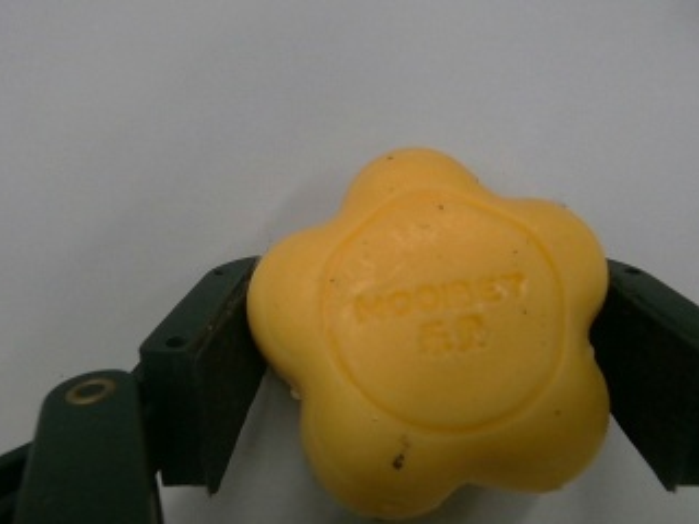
**Point to the yellow soap, then give the depth in m. (Use "unknown" if it's out of view.)**
(431, 332), 0.063 meters

**Could you estimate how far the spot at (588, 64) is from the camera?**
Approx. 0.132 meters

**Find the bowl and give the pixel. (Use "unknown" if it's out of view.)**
unknown

**Depth of the spot at (617, 269) from the viewer?**
Approx. 0.085 meters

